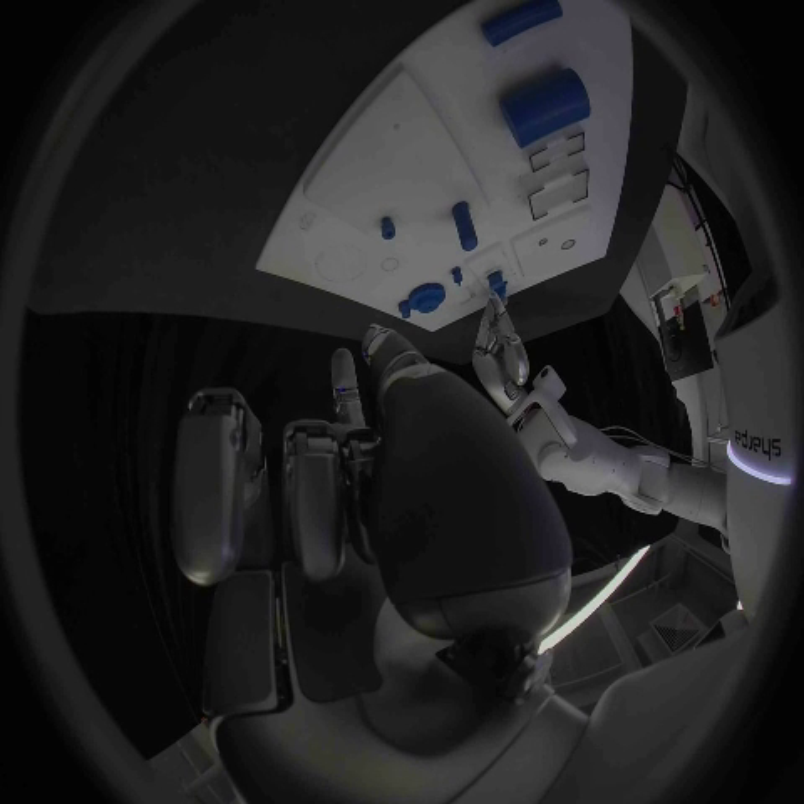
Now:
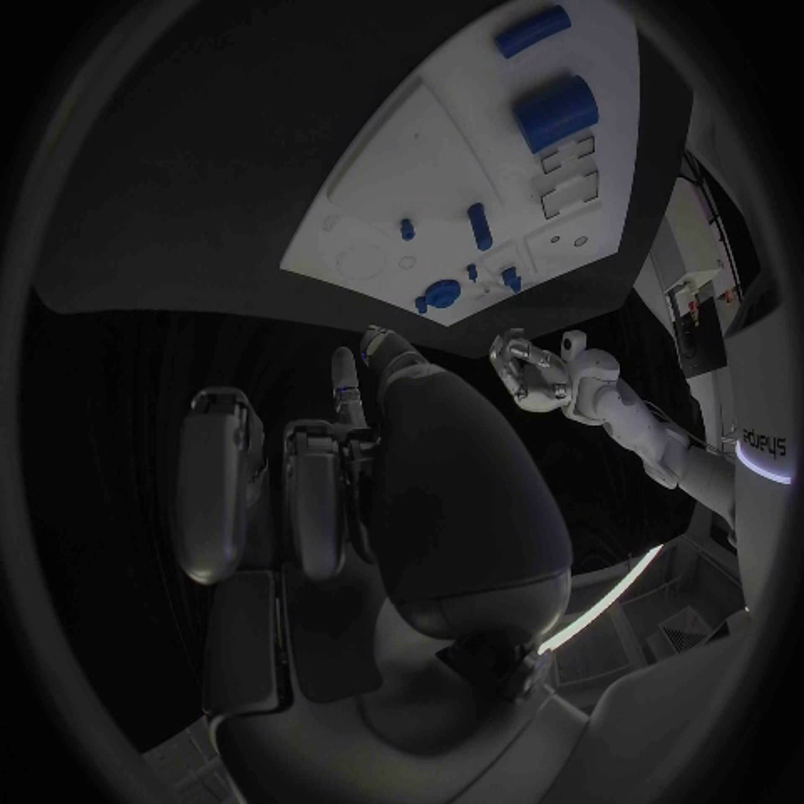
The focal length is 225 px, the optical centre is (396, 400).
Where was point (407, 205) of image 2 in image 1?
[388, 202]
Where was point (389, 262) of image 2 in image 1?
[370, 263]
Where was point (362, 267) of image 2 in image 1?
[342, 268]
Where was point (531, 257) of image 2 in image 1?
[518, 260]
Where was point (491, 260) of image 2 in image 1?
[477, 263]
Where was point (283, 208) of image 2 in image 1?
[259, 205]
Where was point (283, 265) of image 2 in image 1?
[260, 266]
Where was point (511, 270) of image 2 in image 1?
[497, 274]
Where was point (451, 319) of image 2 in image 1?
[436, 324]
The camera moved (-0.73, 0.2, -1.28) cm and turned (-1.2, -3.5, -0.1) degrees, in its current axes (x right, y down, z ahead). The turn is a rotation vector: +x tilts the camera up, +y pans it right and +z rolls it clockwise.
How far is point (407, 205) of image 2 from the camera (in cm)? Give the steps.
Match in image 1: (388, 202)
Lens distortion: too large to triangulate
Depth ≈ 17.8 cm
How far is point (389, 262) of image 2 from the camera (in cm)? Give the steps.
Match in image 1: (370, 263)
Lens distortion: too large to triangulate
Depth ≈ 27.3 cm
